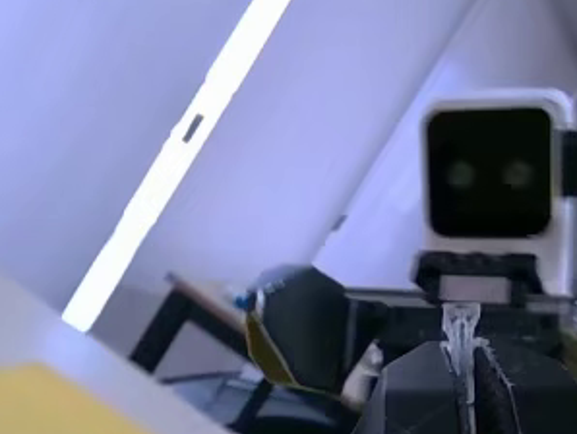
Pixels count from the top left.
**What's the depth to pixel column 508, row 123?**
22.8cm

**Quick one: depth of pixel column 308, row 326?**
21.3cm

**In the actual world, pixel column 508, row 123 is how far from pixel column 308, row 326?**
8.6cm

